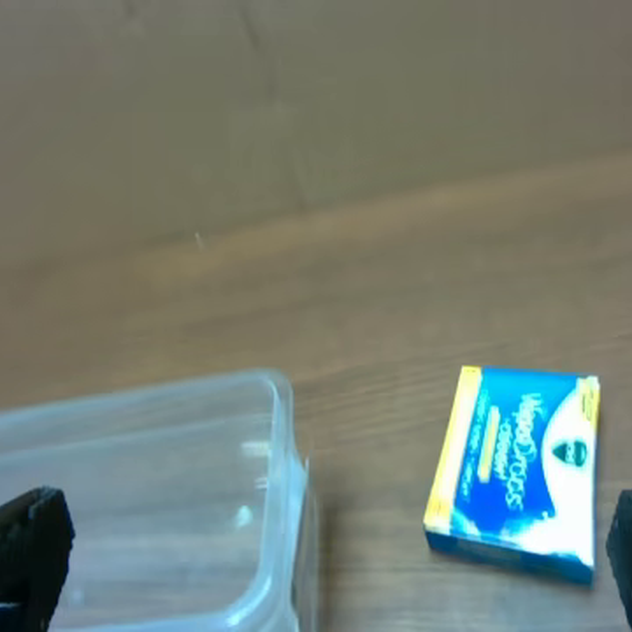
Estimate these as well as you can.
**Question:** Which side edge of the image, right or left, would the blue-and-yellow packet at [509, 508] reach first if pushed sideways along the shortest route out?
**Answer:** Right.

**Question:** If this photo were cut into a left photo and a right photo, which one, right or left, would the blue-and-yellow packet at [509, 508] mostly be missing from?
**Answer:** Left.

